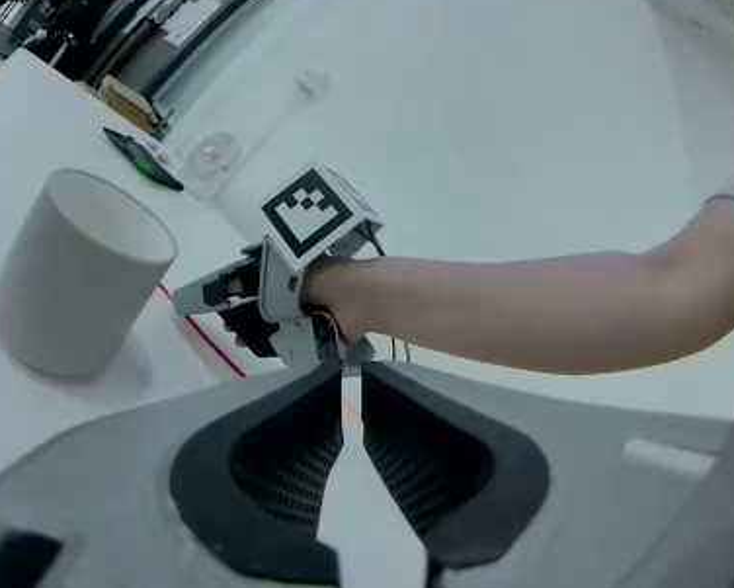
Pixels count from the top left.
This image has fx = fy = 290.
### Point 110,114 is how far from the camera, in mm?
Its depth is about 553mm.

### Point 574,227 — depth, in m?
Maybe 0.648m.

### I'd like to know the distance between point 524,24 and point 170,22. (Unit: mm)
Around 2469mm, point to point.

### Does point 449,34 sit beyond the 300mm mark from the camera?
yes

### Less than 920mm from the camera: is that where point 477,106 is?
yes

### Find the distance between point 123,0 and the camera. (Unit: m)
Point 123,0 sits about 1.490m away.

